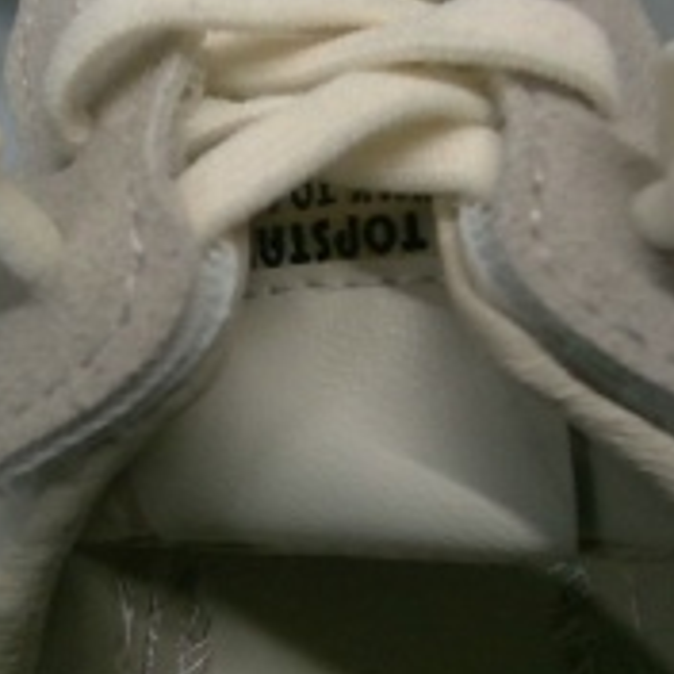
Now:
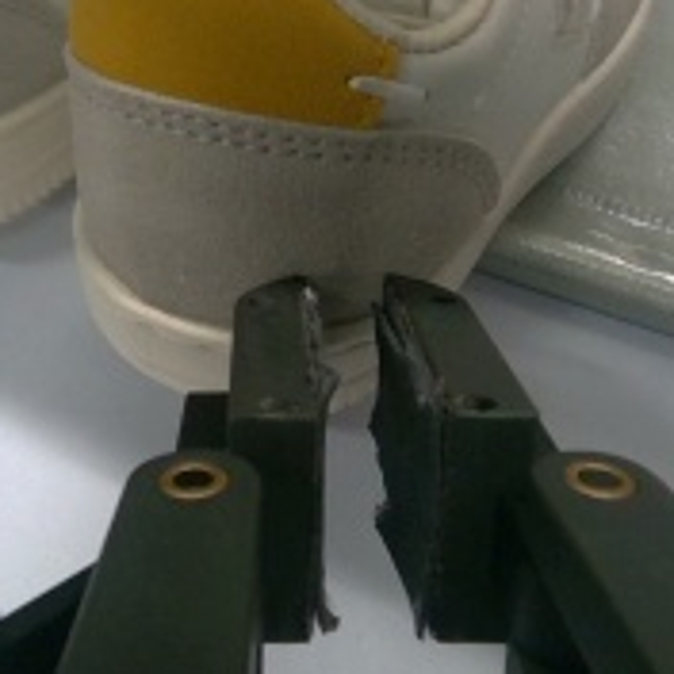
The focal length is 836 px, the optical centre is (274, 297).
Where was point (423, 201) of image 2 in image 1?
hidden
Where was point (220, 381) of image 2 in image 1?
hidden
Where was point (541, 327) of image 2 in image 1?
hidden
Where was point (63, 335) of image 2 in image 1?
hidden
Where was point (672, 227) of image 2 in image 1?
hidden
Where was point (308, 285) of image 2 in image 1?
hidden
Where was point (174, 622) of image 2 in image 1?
on the gripper
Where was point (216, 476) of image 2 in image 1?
on the gripper
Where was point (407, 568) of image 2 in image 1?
on the gripper
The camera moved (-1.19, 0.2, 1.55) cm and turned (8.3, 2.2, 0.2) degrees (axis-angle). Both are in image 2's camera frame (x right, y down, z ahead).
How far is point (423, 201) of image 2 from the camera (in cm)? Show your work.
Same point in image 1: hidden, so can't triangulate
Depth ≈ 9.8 cm
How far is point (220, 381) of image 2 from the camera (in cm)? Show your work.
Same point in image 1: hidden, so can't triangulate
Depth ≈ 11.3 cm
